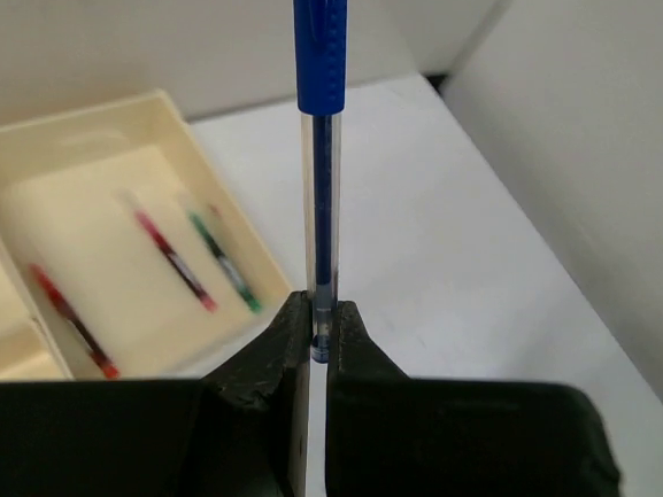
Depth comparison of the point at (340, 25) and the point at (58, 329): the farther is the point at (58, 329).
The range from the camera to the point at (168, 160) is 45.1 centimetres.
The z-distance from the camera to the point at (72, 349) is 35.2 centimetres.
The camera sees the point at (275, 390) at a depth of 7.3 centimetres.
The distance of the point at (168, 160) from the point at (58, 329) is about 18.7 centimetres.
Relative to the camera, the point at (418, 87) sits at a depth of 66.3 centimetres.
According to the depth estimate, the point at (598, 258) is 62.2 centimetres from the camera.
